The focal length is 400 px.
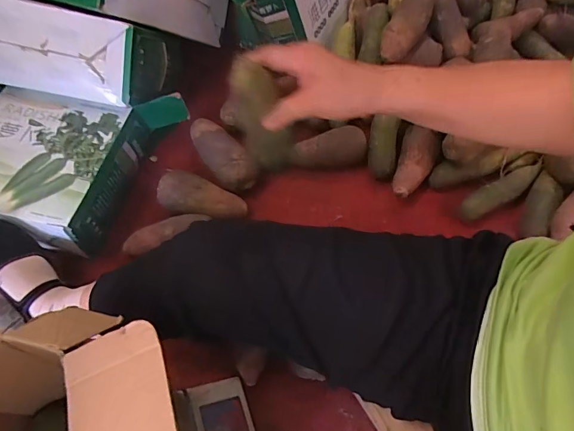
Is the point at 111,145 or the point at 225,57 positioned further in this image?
the point at 225,57

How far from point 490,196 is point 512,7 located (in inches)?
22.09

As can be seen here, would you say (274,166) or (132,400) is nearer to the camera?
(132,400)

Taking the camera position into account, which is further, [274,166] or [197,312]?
[274,166]

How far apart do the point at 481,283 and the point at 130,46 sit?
649 millimetres

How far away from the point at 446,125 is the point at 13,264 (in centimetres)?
62.7

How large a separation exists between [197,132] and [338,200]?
12.71 inches

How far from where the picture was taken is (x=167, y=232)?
706 mm

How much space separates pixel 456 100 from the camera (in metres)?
0.363

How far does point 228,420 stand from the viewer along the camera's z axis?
1.953 ft

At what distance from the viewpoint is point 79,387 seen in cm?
30.6

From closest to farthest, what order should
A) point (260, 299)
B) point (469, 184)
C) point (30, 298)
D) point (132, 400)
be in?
1. point (132, 400)
2. point (260, 299)
3. point (30, 298)
4. point (469, 184)

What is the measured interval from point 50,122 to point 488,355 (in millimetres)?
779

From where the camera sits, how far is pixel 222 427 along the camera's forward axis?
1.919ft

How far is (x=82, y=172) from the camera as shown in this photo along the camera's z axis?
697 millimetres

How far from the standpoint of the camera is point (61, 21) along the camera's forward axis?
0.678 meters

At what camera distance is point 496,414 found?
11.57 inches

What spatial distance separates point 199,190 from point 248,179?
0.099 meters

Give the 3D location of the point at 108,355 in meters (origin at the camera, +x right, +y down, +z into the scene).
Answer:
(-0.134, 0.105, 0.303)

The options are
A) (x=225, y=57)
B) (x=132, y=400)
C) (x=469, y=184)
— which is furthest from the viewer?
(x=225, y=57)

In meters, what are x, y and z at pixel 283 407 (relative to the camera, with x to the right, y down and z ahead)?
(-0.005, 0.305, 0.644)

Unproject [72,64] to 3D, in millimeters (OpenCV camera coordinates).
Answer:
(-369, -260, 696)

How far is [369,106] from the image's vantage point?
373 mm
